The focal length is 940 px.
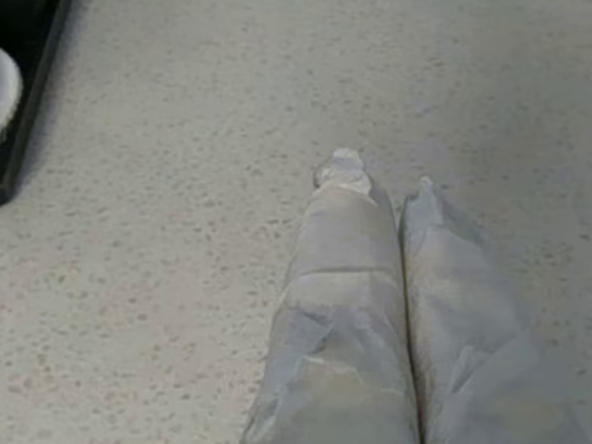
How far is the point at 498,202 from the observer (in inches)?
14.11

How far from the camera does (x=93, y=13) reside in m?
0.447

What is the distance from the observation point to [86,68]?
417 millimetres

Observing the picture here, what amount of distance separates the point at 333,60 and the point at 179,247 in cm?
12.7

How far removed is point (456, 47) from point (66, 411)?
24.0 centimetres

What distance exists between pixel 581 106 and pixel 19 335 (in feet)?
0.804

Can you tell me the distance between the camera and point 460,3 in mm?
452

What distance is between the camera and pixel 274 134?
38.5 cm

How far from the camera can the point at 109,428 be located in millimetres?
290

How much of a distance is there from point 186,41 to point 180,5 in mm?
30

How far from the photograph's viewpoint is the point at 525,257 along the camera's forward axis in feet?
1.113

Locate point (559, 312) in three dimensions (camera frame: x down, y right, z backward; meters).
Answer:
(0.032, 0.090, -0.321)

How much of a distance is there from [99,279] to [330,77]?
142 millimetres

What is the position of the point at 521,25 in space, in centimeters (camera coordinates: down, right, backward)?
(-9.0, 10.4, -44.0)

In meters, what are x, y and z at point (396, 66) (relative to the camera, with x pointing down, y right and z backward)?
(-0.068, 0.044, -0.419)

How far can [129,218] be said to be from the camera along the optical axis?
0.353 meters

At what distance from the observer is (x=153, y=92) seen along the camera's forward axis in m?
0.406
